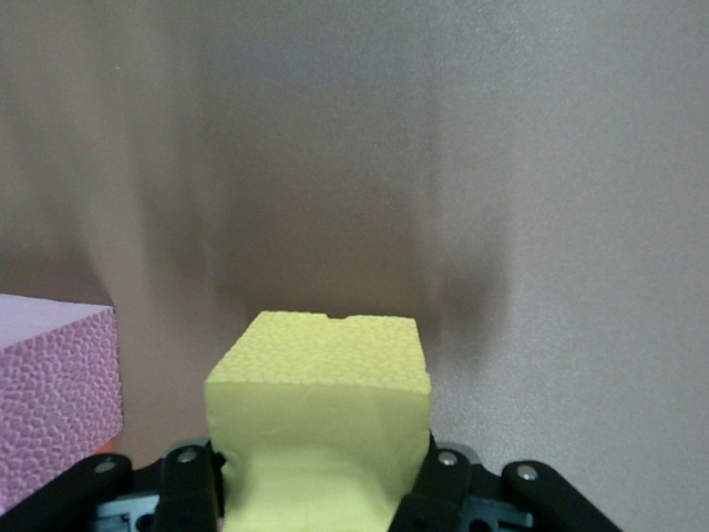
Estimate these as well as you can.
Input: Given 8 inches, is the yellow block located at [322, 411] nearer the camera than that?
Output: Yep.
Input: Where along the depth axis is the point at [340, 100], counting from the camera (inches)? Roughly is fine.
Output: 6
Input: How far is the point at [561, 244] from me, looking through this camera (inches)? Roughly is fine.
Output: 6
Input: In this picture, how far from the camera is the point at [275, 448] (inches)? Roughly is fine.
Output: 5
